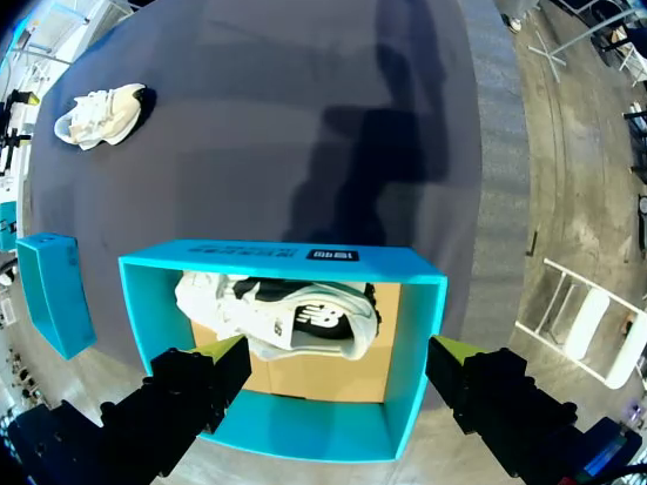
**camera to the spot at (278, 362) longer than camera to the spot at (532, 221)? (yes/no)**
no

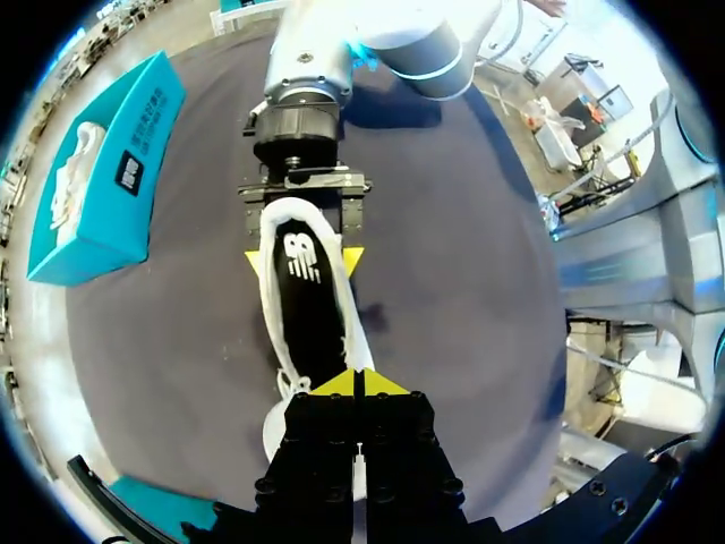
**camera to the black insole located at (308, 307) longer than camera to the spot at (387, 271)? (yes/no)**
no

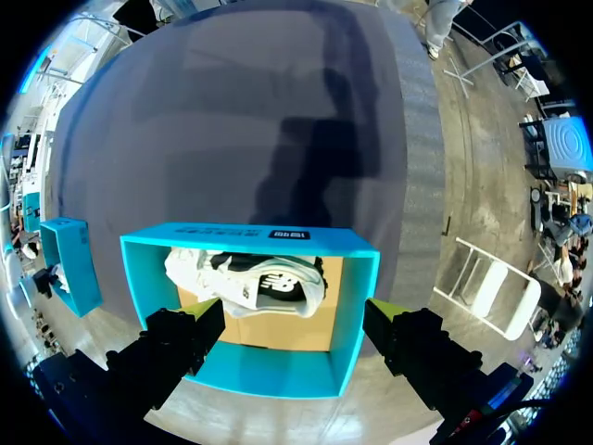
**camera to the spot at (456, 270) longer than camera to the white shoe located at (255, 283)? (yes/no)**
yes

